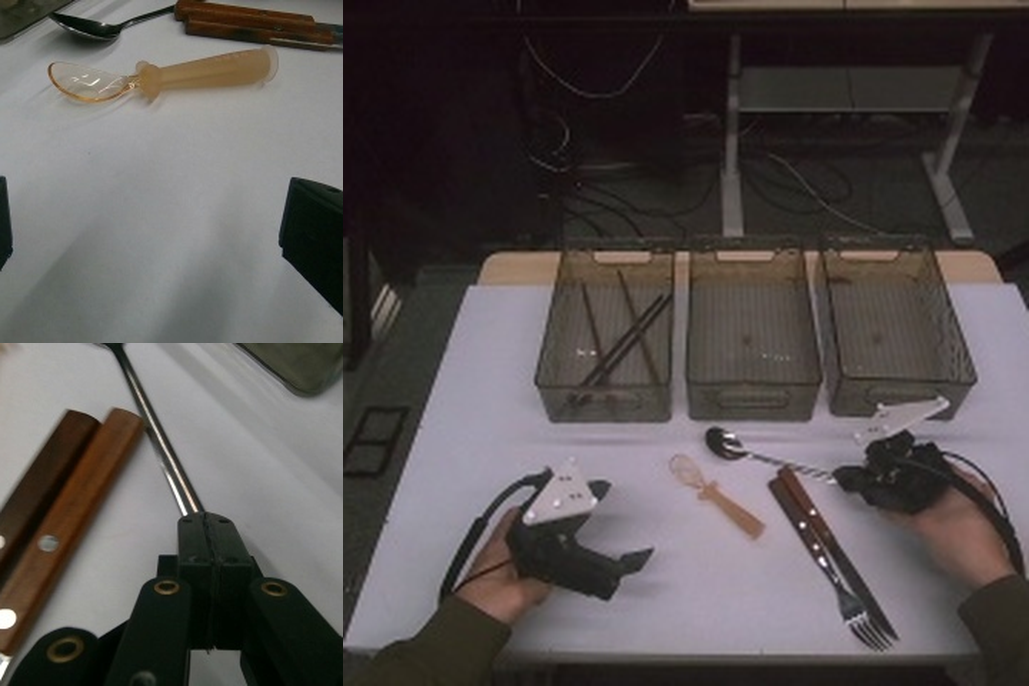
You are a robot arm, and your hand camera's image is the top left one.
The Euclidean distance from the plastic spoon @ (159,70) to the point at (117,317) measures 5.1 inches.
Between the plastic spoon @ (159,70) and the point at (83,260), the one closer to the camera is the point at (83,260).
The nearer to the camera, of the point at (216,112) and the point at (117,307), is the point at (117,307).
